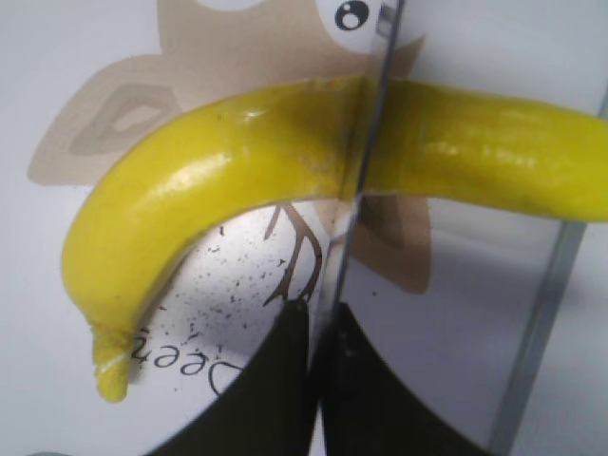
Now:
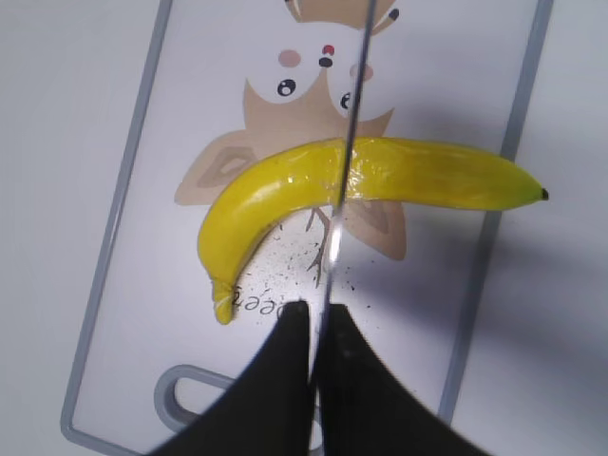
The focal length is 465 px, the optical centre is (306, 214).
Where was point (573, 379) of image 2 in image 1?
out of view
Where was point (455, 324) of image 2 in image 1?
[498, 395]
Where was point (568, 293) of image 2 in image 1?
out of view
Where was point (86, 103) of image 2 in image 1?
out of view
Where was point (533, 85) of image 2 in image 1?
out of view
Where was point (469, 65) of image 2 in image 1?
out of view
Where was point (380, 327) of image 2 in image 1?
hidden
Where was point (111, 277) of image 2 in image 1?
out of view
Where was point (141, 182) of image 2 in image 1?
out of view
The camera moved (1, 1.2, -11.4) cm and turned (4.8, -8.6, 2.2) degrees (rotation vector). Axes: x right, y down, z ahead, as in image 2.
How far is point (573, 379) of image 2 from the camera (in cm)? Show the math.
Same point in image 1: out of view, so can't triangulate
Depth ≈ 25.5 cm
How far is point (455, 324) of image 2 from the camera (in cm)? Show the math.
Same point in image 1: (498, 395)
Lens distortion: small
With the camera's turn undone = (498, 395) rotated by (-4.8, 8.6, -2.2) degrees = (604, 449)
Parallax in x = 604 - 455 = 149 px
Pixels from centre = 604 - 306 = 298 px
Depth = (focal length * move right - pixels from centre * move ahead) / parallax = (465 * 1 - 298 * (-11.4)) / 149 = (465 - (-3397.2)) / 149 = 3862.2 / 149 = 25.9 cm
